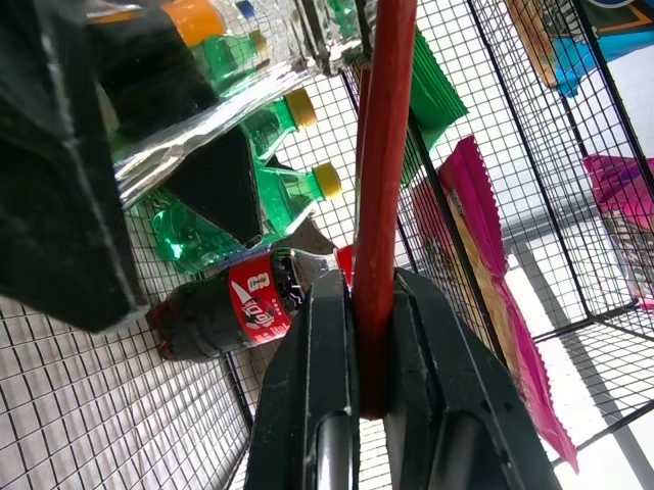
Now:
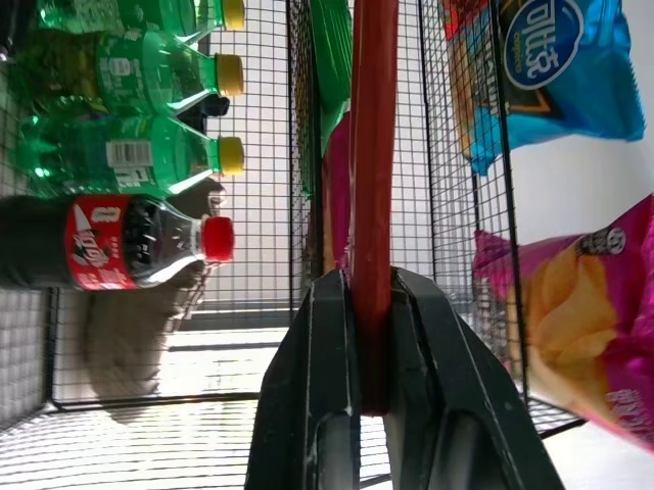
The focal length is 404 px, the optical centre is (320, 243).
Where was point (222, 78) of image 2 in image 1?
[296, 113]
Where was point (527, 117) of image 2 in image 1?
[625, 34]
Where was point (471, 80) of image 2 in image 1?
[539, 11]
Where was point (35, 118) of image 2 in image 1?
[160, 213]
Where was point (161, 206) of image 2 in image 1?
[292, 254]
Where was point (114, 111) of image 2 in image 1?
hidden
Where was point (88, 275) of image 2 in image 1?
[262, 334]
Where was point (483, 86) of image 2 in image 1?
[558, 15]
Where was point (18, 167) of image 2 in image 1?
[164, 257]
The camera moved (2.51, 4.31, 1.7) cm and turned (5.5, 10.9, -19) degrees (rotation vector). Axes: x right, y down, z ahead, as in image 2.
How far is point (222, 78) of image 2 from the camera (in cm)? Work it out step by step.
Match in image 1: (296, 113)
Lens distortion: small
Corrected for the turn = (296, 113) rotated by (-5.5, -10.9, 19) degrees = (258, 139)
Shift in y = 139 - 78 = 61 px
Pixels from centre = 139 - 243 = -104 px
Depth = (focal length · move down - pixels from centre · move ahead) / shift = (404 · 4.31 - (-104) · 1.7) / 61 = (1741.24 - (-176.8)) / 61 = 1918.04 / 61 = 31.4 cm
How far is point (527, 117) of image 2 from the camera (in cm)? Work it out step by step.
Match in image 1: (625, 34)
Lens distortion: small
Corrected for the turn = (625, 34) rotated by (-5.5, -10.9, 19) degrees = (549, 183)
Shift in y = 183 - 117 = 66 px
Pixels from centre = 183 - 243 = -60 px
Depth = (focal length · move down - pixels from centre · move ahead) / shift = (404 · 4.31 - (-60) · 1.7) / 66 = (1741.24 - (-102)) / 66 = 1843.24 / 66 = 27.9 cm
